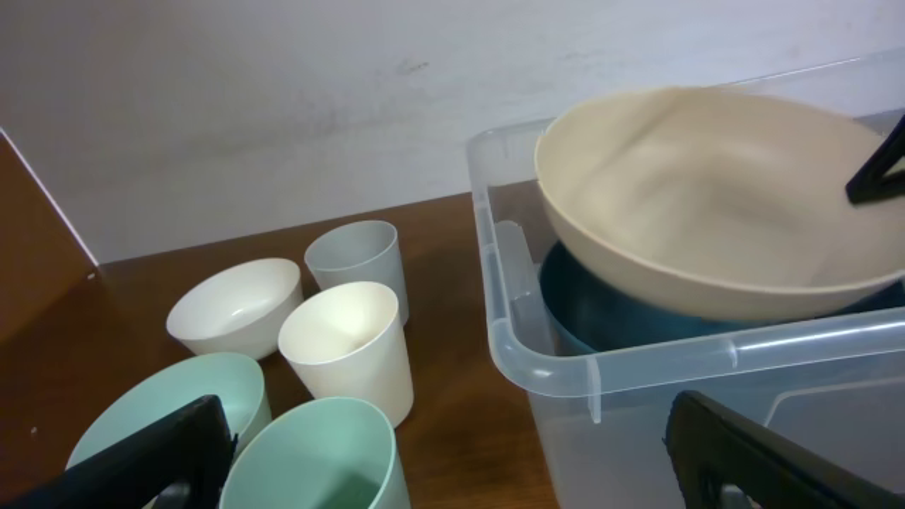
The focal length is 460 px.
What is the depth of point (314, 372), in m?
0.262
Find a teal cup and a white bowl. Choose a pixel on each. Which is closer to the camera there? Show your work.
Teal cup: at (318, 464), depth: about 23.7 cm
White bowl: at (228, 317), depth: about 44.9 cm
Compare the depths: 23.7 < 44.9
Answer: teal cup
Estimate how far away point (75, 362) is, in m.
0.477
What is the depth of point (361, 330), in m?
0.327
